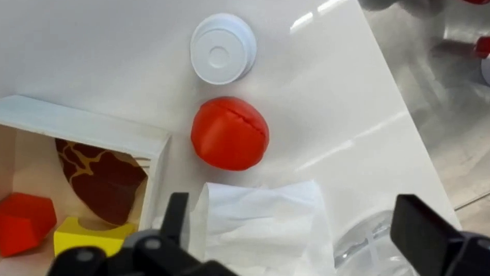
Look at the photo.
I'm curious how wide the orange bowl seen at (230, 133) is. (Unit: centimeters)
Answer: ~5.7 centimeters
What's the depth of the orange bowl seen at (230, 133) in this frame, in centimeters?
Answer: ~26.6 centimeters
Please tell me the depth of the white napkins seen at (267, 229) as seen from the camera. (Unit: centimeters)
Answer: ~27.9 centimeters
